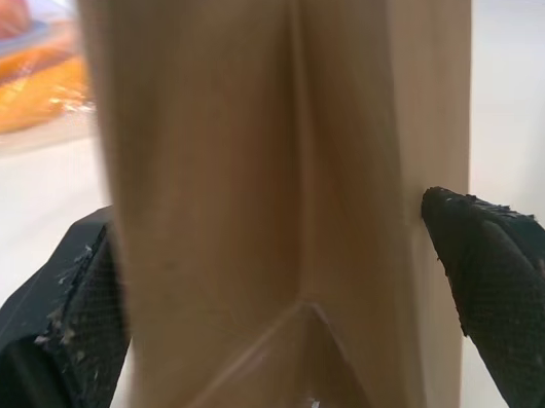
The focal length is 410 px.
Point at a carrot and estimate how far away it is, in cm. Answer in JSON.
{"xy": [23, 103], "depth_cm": 33.0}
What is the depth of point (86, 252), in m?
0.067
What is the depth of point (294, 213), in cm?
10.5
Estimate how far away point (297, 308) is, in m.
0.119
